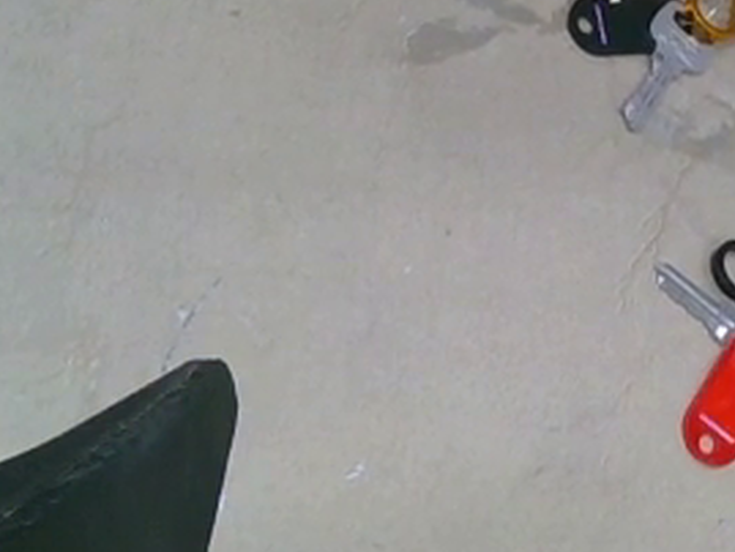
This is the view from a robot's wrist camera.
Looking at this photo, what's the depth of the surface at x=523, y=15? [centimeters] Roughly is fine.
It's 34 cm away.
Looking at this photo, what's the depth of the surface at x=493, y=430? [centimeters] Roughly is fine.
It's 31 cm away.
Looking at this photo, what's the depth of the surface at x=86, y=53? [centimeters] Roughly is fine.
It's 30 cm away.
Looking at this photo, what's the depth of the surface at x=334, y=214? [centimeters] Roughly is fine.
It's 31 cm away.
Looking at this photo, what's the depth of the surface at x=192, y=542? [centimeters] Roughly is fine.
It's 14 cm away.
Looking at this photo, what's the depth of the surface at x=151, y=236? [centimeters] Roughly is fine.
It's 30 cm away.
